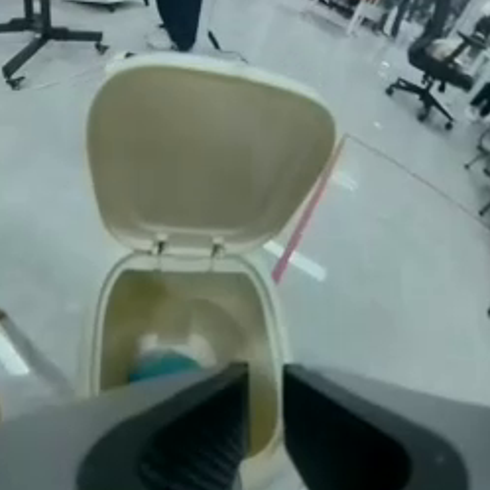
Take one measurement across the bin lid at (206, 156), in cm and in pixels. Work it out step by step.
Physical size ≈ 18.0 cm
Opposite edges: (87, 143), (322, 169)
Size in the image = √((322 − 87)² + (169 − 143)²) = 236 px
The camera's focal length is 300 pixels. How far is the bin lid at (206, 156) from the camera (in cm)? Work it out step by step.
Distance = focal length × physical size / size in the image = 300 × 18.0 / 236 = 22.9 cm
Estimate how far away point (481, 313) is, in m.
1.015
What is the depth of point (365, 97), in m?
2.017
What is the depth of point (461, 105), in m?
3.038
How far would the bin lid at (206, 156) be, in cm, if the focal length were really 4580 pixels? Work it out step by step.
Distance = focal length × physical size / size in the image = 4580 × 18.0 / 236 = 349.3 cm
